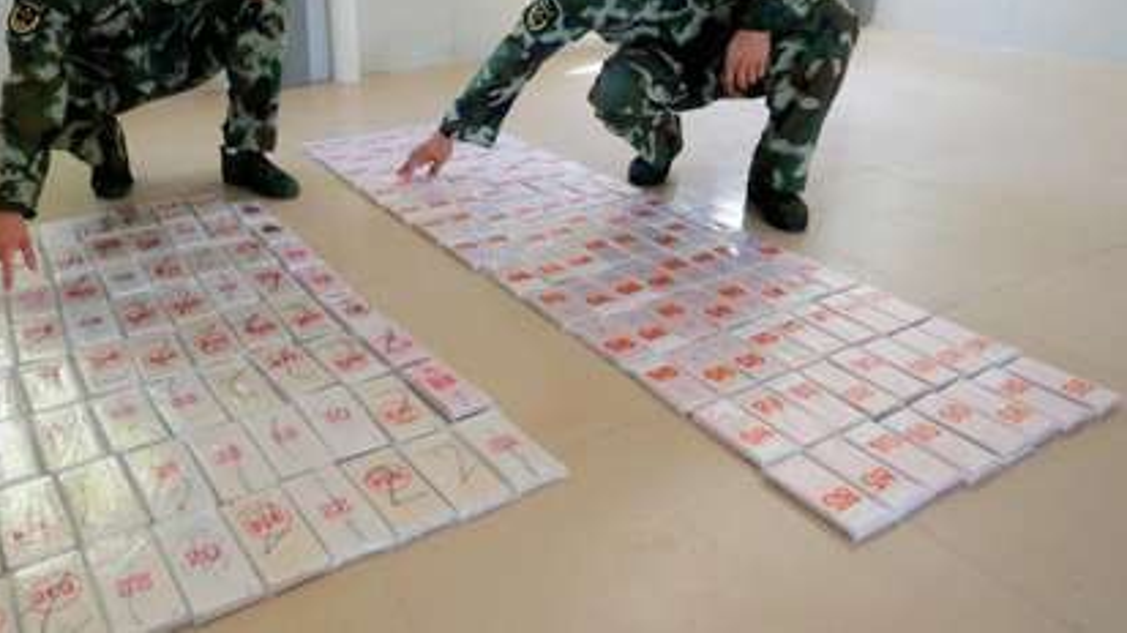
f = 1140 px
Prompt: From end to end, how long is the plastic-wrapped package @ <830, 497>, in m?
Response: I'd put the plastic-wrapped package @ <830, 497> at 0.17 m.

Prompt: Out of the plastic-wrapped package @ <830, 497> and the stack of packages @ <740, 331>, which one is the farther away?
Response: My answer is the stack of packages.

